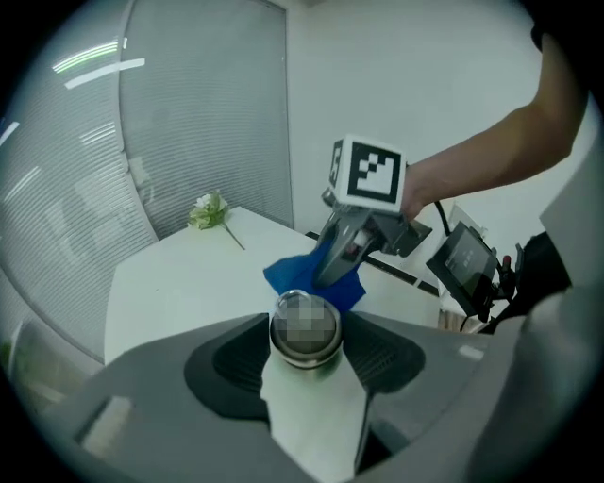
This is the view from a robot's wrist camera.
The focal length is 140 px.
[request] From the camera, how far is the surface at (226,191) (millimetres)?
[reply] Measured from the camera, the surface at (226,191) is 804mm away.
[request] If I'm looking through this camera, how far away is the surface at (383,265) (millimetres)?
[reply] The distance from the camera to the surface at (383,265) is 1011mm.
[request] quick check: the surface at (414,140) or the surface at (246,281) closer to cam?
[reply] Out of the surface at (414,140) and the surface at (246,281), closest to the camera is the surface at (246,281).
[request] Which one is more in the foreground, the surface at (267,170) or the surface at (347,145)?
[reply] For the surface at (267,170) versus the surface at (347,145), closer to the camera is the surface at (347,145).
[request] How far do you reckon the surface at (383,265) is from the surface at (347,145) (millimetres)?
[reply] Measured in 3D, the distance from the surface at (383,265) to the surface at (347,145) is 1105mm.
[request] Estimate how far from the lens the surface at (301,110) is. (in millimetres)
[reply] The distance from the camera to the surface at (301,110) is 827mm.
